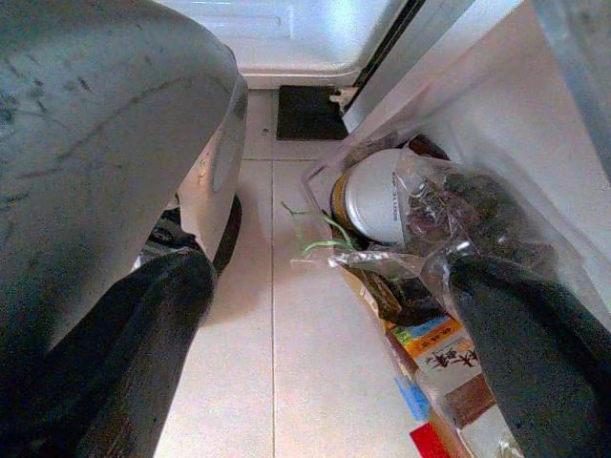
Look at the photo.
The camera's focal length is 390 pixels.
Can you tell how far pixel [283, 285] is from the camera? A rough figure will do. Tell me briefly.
Around 58 centimeters.
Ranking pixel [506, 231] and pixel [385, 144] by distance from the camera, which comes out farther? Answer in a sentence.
Pixel [385, 144] sits farther back.
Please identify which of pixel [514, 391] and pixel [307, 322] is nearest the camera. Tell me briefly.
Pixel [514, 391], it seems.
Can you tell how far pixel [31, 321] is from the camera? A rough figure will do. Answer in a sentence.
I'd say 7 centimeters.
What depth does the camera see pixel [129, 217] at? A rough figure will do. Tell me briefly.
Looks like 10 centimeters.
